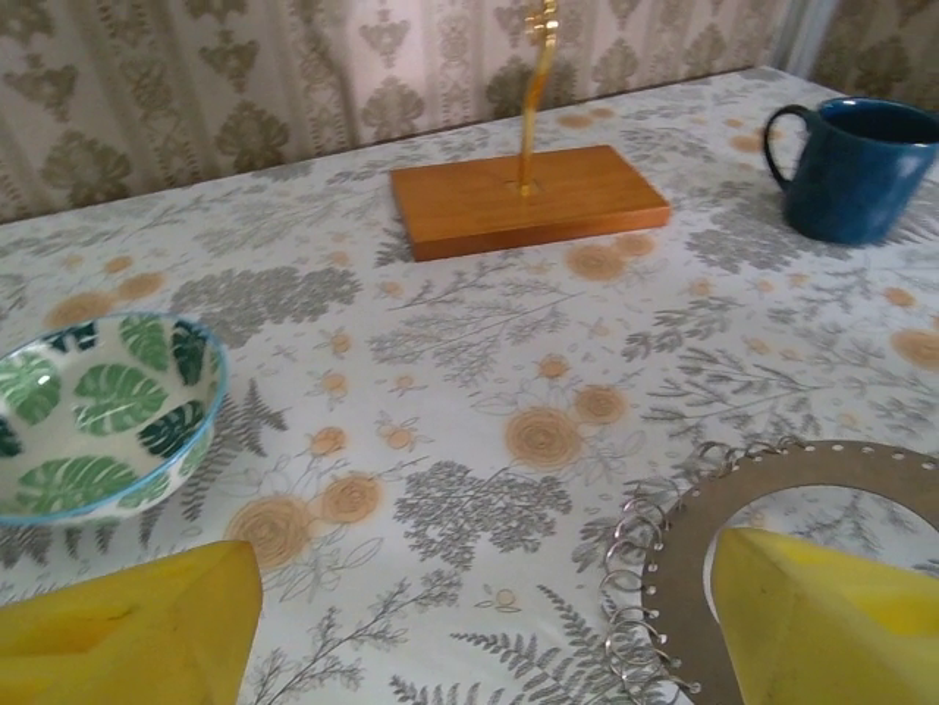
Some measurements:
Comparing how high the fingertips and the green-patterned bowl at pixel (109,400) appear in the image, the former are lower.
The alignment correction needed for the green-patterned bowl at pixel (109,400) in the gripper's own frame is 201 mm left and 85 mm down.
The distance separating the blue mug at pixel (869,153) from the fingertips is 437 mm.
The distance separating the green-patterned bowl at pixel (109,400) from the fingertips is 293 mm.
